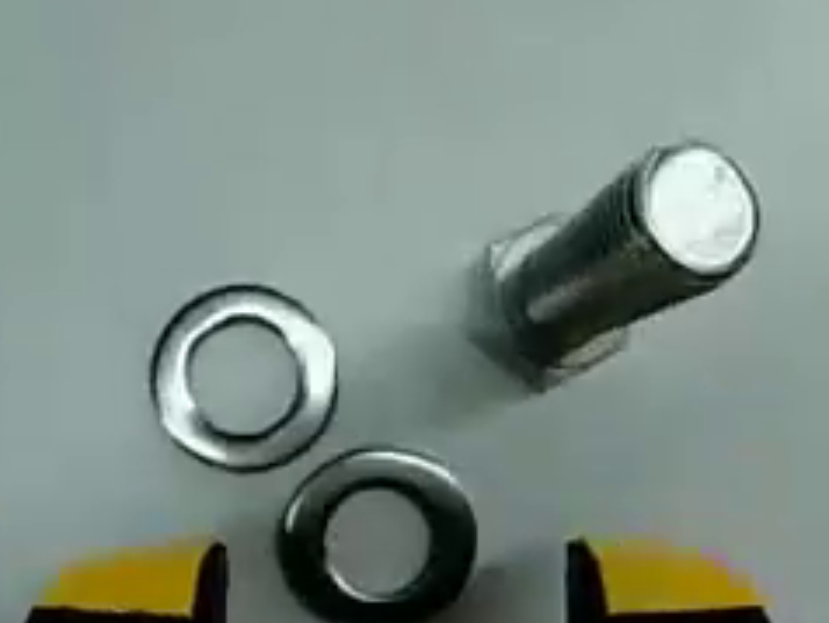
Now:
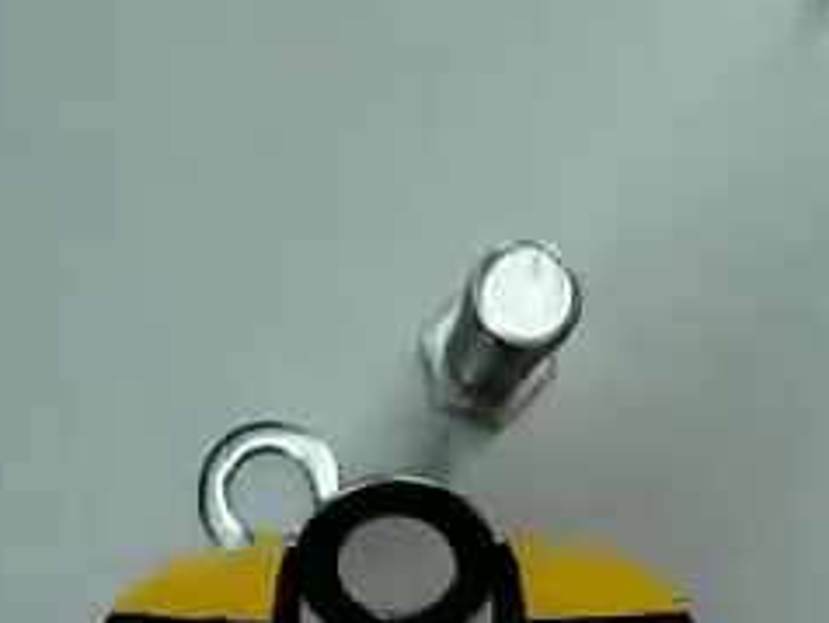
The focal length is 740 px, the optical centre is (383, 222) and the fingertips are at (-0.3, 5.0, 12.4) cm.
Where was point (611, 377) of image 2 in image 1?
[676, 370]
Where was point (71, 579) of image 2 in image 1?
out of view
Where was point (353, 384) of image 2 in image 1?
[383, 281]
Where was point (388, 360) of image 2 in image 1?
[427, 273]
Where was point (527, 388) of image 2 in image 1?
[593, 350]
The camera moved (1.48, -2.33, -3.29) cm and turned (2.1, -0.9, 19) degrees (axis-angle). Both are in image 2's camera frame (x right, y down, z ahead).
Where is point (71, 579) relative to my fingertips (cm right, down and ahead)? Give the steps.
Same point in image 1: out of view, so can't triangulate
Depth ≈ 16.4 cm
Right of the camera ≈ -8.1 cm
Down from the camera ≈ 9.3 cm
Offset = (right, down, depth) - fingertips = (-8.1, 9.3, 16.4) - (-0.3, 5.0, 12.4) = (-7.8, 4.3, 4.0) cm
Between the fingers? no
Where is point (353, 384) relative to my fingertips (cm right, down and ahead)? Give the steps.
Same point in image 1: (383, 281)
Lens distortion: small
Without the rotation = (383, 281) rotated by (-2.1, 0.9, -19) degrees = (418, 303)
Shift in y = 303 - 384 = -81 px
Pixels from centre = 303 - 222 = 81 px
Depth = (focal length * move down - pixels from centre * move ahead) / shift = (740 * (-2.33) - 81 * (-3.29)) / (-81) = (-1724.2 - (-266.49)) / (-81) = -1457.71 / (-81) = 18.0 cm
Right of the camera = (x - centre x) * depth / focal length = (353 - 383) * 18.0 / 740 = -0.7 cm
Down from the camera = (y - centre y) * depth / focal length = (384 - 222) * 18.0 / 740 = 3.9 cm
Offset = (right, down, depth) - fingertips = (-0.7, 3.9, 18.0) - (-0.3, 5.0, 12.4) = (-0.4, -1.1, 5.6) cm
Between the fingers? no
